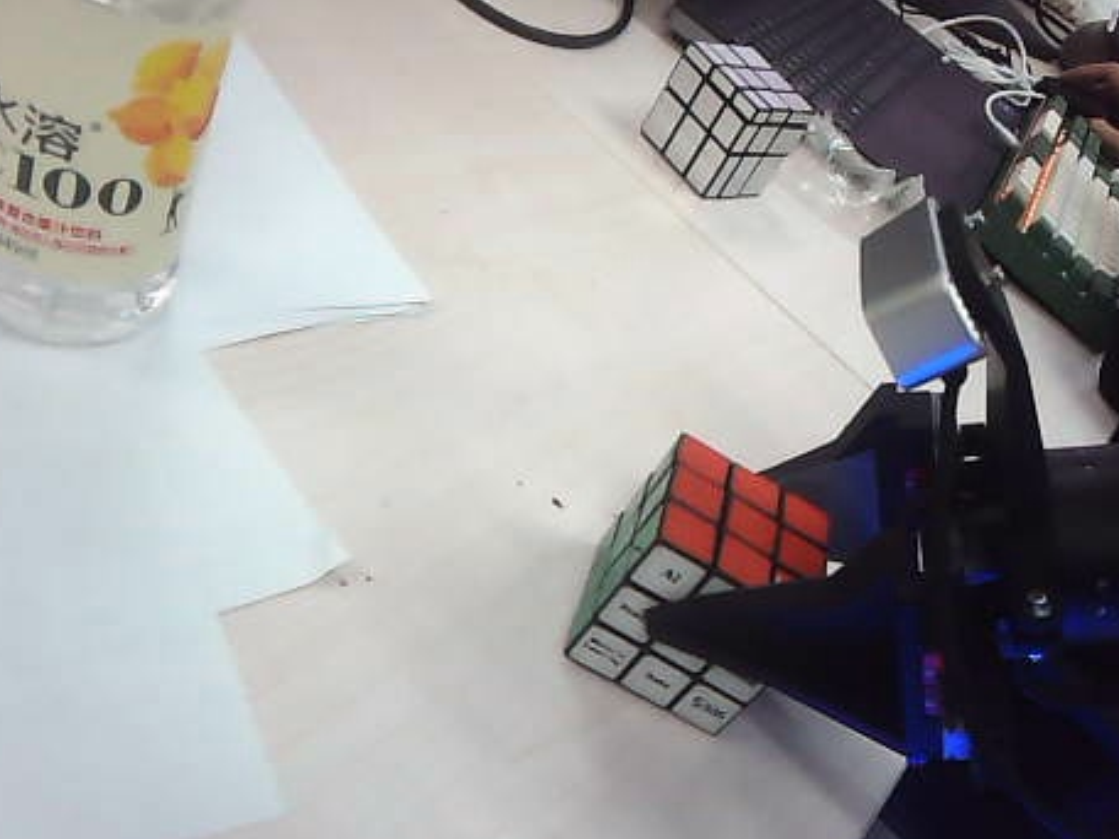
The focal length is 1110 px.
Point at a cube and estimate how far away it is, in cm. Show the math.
Pixel: (725, 121)
Edges: (674, 69), (776, 171)
Size in the image = sqrt((776 - 674)^2 + (171 - 69)^2) = 144 px
Physical size ≈ 8.0 cm
Distance from the camera = focal length * physical size / size in the image = 1110 * 8.0 / 144 = 61.7 cm
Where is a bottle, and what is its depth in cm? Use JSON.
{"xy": [94, 23], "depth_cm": 25.9}
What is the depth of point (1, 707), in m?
0.252
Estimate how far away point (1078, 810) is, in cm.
76.8
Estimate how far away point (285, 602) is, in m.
0.308
